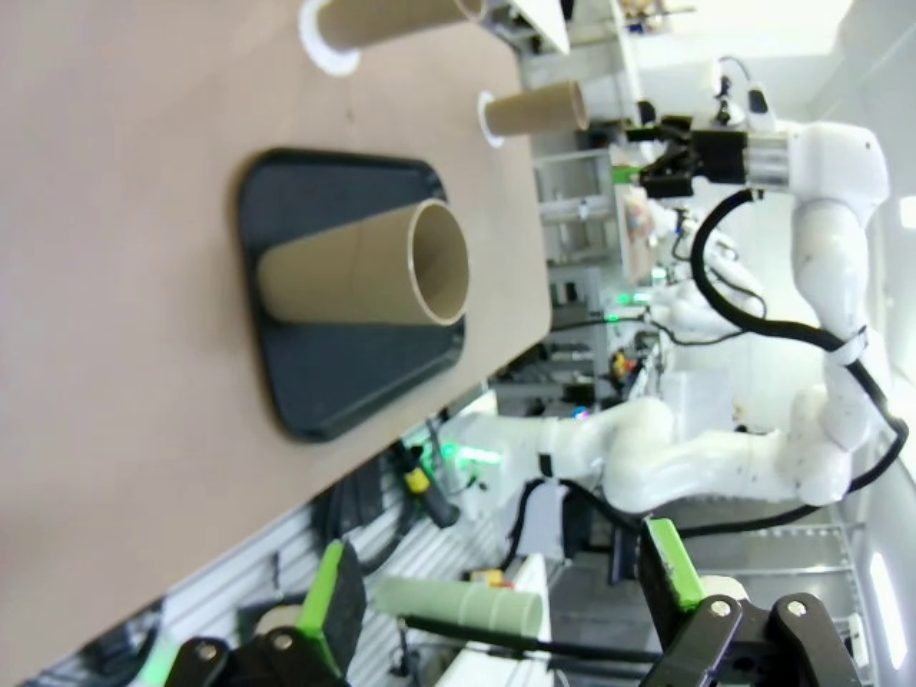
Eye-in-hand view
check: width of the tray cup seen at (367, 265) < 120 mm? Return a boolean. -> true
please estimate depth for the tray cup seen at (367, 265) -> 333 mm
